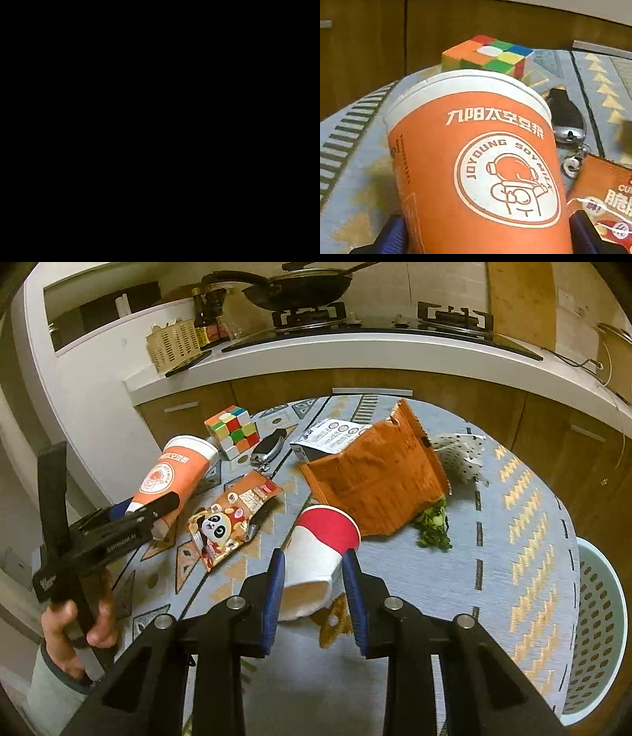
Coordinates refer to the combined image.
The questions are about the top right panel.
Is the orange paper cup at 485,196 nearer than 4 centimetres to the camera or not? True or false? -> False
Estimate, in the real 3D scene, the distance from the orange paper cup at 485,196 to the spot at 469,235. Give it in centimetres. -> Around 1.4 centimetres, point to point.
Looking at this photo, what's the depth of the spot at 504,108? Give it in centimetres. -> Somewhere near 12.6 centimetres.
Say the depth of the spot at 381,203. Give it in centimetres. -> The camera is 17.6 centimetres from the spot at 381,203.
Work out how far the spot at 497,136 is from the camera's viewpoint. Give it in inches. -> Somewhere near 4.5 inches.
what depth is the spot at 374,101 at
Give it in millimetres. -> About 263 millimetres from the camera.
